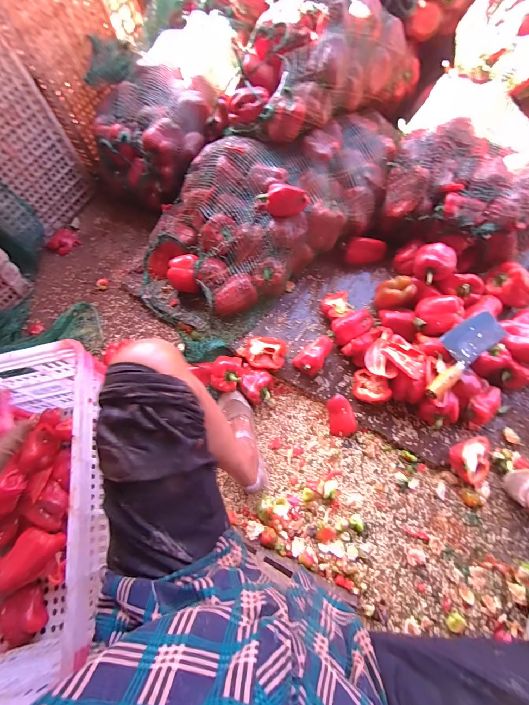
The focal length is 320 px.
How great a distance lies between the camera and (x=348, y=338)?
0.79 m

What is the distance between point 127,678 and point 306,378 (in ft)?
2.05

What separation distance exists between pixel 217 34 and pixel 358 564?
5.085 feet

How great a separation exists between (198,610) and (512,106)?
1.24 metres

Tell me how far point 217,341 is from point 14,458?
0.51 m

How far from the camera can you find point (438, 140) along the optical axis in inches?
31.24

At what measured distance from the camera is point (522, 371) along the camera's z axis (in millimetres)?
742

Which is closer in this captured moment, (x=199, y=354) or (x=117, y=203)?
(x=199, y=354)

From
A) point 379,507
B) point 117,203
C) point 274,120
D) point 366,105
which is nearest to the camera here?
point 379,507

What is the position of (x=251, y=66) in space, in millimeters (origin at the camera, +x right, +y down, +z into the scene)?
(-33, -749, 827)

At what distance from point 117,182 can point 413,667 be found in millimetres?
1321

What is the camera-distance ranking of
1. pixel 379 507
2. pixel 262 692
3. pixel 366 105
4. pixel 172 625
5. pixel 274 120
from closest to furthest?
1. pixel 262 692
2. pixel 172 625
3. pixel 379 507
4. pixel 274 120
5. pixel 366 105

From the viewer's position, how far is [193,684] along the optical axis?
0.24 m

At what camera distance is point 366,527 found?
688 mm

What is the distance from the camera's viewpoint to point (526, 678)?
335mm

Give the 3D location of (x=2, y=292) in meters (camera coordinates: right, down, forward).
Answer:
(-0.755, -0.173, 0.911)

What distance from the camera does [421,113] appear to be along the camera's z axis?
0.88 meters

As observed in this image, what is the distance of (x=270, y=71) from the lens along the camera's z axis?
2.692 feet

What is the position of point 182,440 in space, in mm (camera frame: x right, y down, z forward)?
(-102, 109, 390)

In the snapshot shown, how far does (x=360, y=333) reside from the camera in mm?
802

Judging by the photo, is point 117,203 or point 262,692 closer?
point 262,692

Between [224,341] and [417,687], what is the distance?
0.70 m

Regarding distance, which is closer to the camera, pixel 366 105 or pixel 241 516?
pixel 241 516
